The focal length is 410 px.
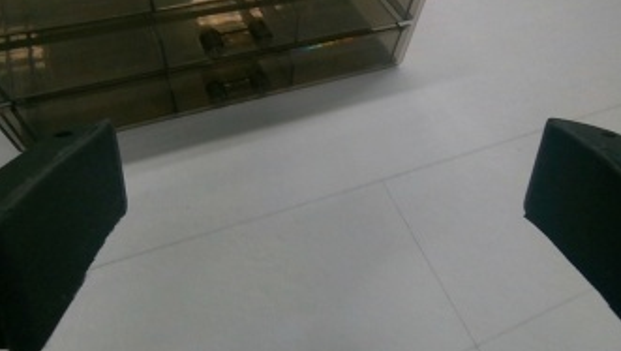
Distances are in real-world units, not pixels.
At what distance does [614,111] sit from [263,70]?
23.9cm

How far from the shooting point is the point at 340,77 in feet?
0.87

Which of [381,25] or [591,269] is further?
[381,25]

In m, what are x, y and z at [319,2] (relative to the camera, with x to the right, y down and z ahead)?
(0.005, -0.090, 0.210)

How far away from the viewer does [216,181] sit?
215mm

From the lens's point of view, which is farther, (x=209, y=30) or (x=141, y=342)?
(x=209, y=30)

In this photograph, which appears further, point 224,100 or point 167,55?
point 224,100

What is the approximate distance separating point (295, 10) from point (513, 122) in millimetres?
156

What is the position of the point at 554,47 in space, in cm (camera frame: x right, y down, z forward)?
(18.4, -9.6, 30.9)

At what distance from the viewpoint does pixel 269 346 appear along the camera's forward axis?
17.5cm

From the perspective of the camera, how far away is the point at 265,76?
23.5 centimetres

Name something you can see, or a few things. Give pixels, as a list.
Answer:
- smoky see-through drawer box (175, 29)

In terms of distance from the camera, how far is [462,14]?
12.66 inches

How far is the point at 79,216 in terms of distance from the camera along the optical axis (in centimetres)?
7.2

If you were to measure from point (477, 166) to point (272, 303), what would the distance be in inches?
5.61

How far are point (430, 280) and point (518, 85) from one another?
0.16 metres

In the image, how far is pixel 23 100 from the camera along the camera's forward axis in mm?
183

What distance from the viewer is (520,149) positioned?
0.25 metres
